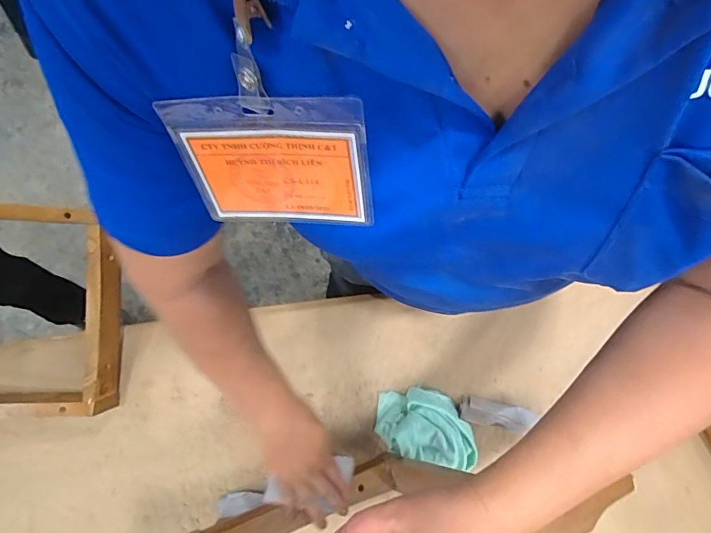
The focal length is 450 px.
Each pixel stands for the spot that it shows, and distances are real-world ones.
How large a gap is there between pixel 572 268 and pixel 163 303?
0.309 m

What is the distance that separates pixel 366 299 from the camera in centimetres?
71.4

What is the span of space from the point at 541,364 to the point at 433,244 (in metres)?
0.494

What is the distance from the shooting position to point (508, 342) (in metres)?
0.707

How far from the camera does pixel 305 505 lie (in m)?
0.548

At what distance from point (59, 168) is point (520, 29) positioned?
1.458m

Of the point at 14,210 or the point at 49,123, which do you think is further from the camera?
the point at 49,123

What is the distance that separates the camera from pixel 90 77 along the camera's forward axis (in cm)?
20.6

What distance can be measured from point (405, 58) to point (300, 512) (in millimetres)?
541

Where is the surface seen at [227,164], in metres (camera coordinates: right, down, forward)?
(-0.069, -0.055, 0.243)

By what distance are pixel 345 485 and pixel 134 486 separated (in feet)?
1.027

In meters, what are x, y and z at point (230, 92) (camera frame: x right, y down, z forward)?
(-0.057, -0.080, 0.206)

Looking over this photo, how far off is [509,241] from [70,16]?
244mm

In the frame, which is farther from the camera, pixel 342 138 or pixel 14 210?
pixel 14 210

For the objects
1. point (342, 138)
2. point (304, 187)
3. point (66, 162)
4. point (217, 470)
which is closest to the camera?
point (342, 138)

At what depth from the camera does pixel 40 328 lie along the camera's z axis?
4.278 ft

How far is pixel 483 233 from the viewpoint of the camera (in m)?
0.270

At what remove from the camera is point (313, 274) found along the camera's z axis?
4.538 ft

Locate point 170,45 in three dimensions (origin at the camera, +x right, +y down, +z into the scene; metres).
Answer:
(-0.079, -0.094, 0.192)

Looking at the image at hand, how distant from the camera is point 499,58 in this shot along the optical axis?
207 mm

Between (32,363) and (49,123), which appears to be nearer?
(32,363)

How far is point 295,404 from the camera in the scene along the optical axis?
0.534 m

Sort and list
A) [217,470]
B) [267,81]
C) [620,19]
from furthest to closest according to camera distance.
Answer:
[217,470]
[267,81]
[620,19]
